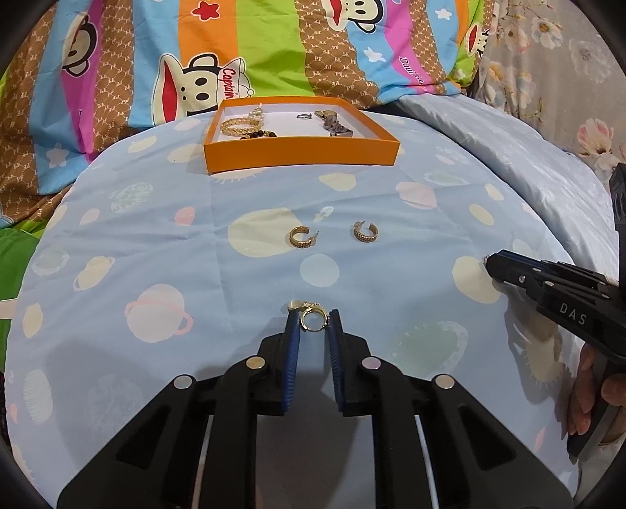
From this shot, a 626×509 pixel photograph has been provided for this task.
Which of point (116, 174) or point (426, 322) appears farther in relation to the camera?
point (116, 174)

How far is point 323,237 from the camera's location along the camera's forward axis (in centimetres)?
17.1

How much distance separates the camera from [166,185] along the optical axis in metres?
0.20

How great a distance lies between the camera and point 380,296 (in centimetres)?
14.3

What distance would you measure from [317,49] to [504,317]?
60.0 cm

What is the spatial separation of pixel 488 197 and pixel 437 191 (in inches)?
3.70

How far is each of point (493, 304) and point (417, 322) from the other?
7.4 centimetres

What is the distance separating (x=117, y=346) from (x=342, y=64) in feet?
2.12

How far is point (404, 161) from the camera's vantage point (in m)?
0.27

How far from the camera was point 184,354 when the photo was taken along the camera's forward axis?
0.356ft

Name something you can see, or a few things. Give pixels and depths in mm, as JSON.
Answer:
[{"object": "orange tray", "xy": [301, 157], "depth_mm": 227}, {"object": "blue sheet", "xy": [157, 255], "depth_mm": 148}, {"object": "round charm", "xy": [295, 305], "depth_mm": 135}, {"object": "striped cartoon-monkey quilt", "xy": [274, 51], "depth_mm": 380}]

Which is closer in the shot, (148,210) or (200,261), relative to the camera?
(200,261)

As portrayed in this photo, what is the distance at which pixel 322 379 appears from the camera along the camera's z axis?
109mm

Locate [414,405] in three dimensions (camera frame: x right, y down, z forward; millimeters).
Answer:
(33, 49, 62)

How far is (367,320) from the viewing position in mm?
132

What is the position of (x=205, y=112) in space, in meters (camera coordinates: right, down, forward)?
(-0.210, -0.276, 0.375)

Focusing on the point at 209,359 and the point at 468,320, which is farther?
the point at 468,320

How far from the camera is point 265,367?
0.08 meters
